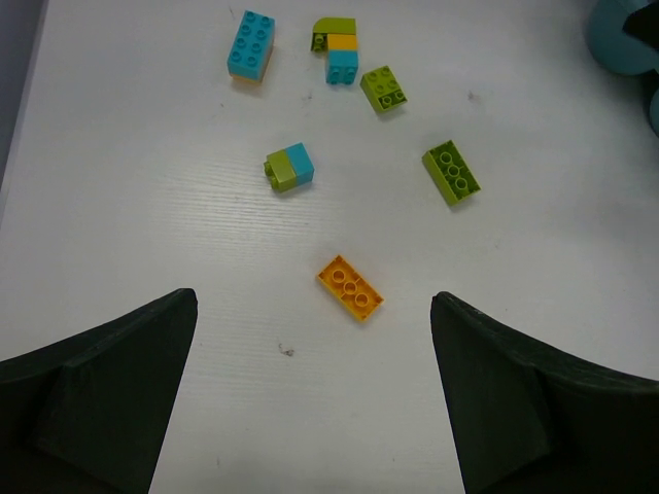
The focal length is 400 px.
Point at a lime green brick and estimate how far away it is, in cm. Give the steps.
Position in the image: (451, 175)
Opposite edges: (436, 149), (465, 198)
Apparent size = √((465 - 436)² + (198 - 149)²) = 57 px
Physical size ≈ 6.2 cm
Depth = focal length × physical size / apparent size = 400 × 6.2 / 57 = 43.5 cm
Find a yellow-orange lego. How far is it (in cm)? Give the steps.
Position in the image: (340, 278)
Opposite edges: (327, 266), (373, 311)
Apparent size = √((373 - 327)² + (311 - 266)²) = 64 px
Physical size ≈ 6.2 cm
Depth = focal length × physical size / apparent size = 400 × 6.2 / 64 = 38.8 cm
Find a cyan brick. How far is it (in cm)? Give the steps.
Position in the image: (254, 38)
Opposite edges: (234, 40), (269, 51)
Apparent size = √((269 - 234)² + (51 - 40)²) = 37 px
Physical size ≈ 3.5 cm
Depth = focal length × physical size / apparent size = 400 × 3.5 / 37 = 37.8 cm
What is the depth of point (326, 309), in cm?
40.2
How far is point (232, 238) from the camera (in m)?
0.404
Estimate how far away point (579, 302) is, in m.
0.435
